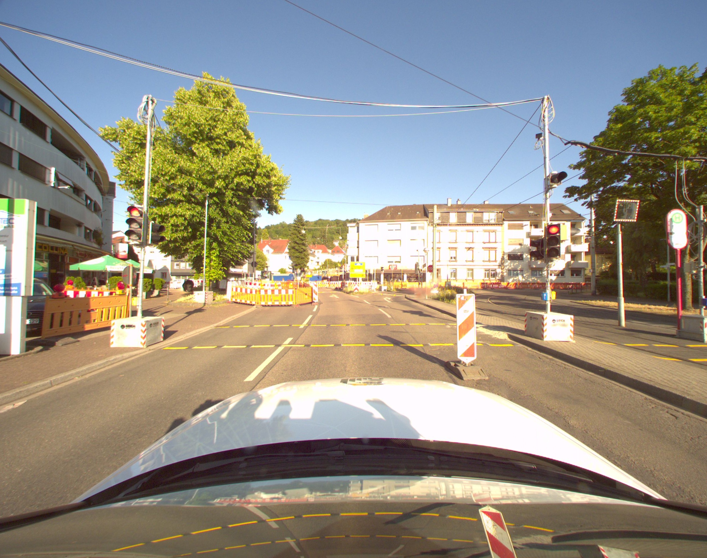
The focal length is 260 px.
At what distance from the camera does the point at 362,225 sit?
164ft

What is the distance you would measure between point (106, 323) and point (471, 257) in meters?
48.4

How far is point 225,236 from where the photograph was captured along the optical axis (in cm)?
1688

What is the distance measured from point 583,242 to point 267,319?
184 ft

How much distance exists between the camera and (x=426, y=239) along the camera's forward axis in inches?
1873

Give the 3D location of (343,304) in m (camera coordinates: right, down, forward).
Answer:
(-0.90, 1.65, 16.14)

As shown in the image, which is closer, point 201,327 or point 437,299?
point 201,327

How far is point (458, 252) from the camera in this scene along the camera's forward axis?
47.3 meters

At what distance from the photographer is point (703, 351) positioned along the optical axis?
600 cm

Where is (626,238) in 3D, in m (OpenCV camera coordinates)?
(24.15, -3.47, 23.84)

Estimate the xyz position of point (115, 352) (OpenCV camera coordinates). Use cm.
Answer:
(-509, 156, 554)

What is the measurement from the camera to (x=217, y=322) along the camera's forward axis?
996 centimetres

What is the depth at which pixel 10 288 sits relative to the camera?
5211 millimetres

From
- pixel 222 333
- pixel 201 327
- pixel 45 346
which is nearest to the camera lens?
pixel 45 346

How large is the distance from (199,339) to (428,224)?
45.1 meters

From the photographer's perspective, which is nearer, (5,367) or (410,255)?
(5,367)

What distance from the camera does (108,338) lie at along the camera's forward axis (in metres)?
6.99

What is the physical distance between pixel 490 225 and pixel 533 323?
4569 centimetres

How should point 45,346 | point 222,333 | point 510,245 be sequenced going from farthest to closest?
1. point 510,245
2. point 222,333
3. point 45,346

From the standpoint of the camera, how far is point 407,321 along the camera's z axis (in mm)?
9550

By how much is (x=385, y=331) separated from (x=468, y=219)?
150ft

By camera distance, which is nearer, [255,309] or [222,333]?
[222,333]

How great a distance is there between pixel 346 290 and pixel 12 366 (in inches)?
1017
